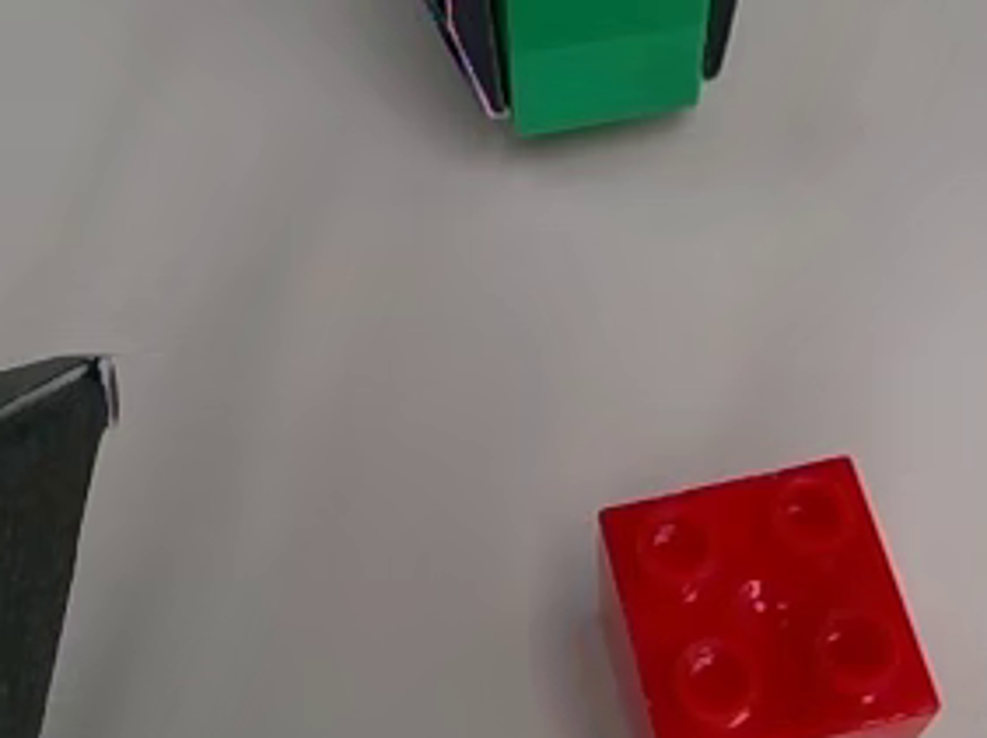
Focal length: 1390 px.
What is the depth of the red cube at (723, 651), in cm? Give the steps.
Actual size ≈ 3.1 cm
Endpoints: (623, 674), (906, 610)
Size in pixels = √((906 - 623)² + (674 - 610)²) = 290 px
Distance = focal length × actual size / size in pixels = 1390 × 3.1 / 290 = 14.9 cm
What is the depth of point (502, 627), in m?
0.18
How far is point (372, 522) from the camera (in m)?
0.20
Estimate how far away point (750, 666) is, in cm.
14.3
